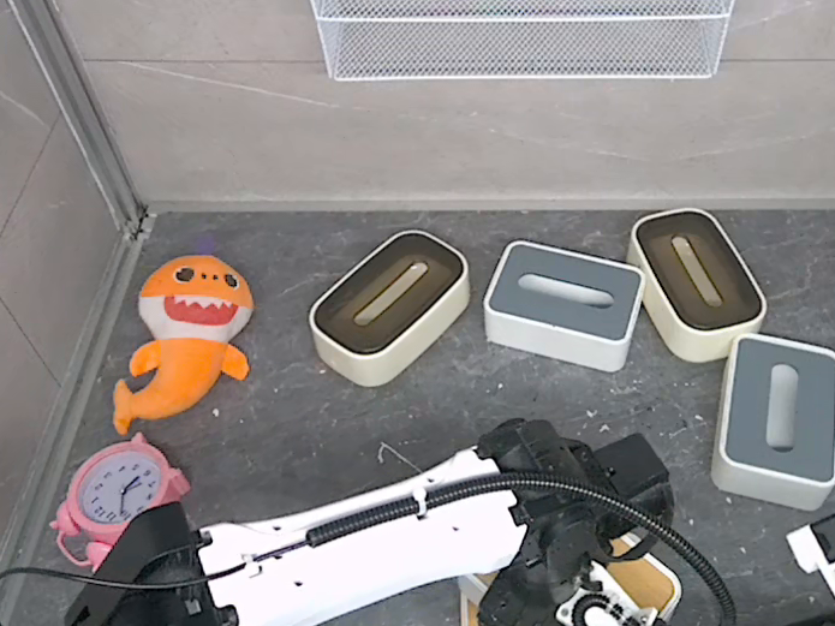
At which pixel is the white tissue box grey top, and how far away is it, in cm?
(783, 409), 99.8 cm
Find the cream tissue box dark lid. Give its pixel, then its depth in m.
(373, 323), 1.025 m
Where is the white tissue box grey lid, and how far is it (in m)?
(585, 305), 1.049 m
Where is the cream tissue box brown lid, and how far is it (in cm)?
(702, 293), 106.0 cm
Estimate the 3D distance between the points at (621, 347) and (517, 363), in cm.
12.9
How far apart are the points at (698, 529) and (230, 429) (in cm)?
53.7
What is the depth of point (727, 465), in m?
0.92
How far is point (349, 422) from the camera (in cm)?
102.0
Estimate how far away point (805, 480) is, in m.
0.90
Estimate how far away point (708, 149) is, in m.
1.20
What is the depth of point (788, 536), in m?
0.66
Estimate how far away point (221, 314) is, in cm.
102.7
